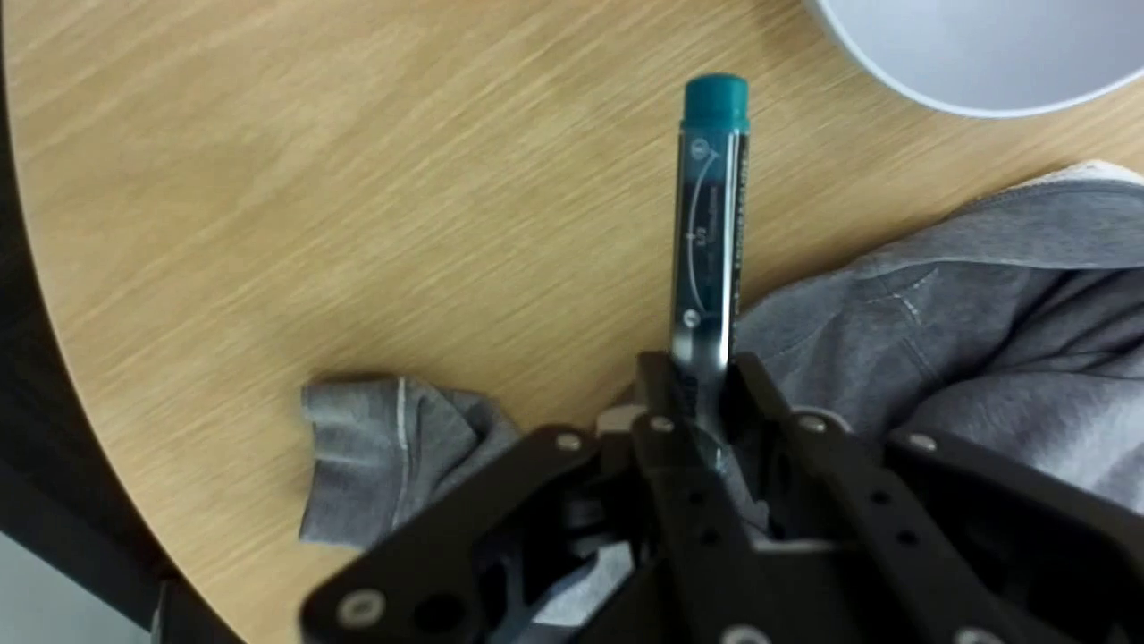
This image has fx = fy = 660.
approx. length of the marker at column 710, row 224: 3.1 inches
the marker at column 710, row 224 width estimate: 0.6 inches
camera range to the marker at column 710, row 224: 5.7 inches
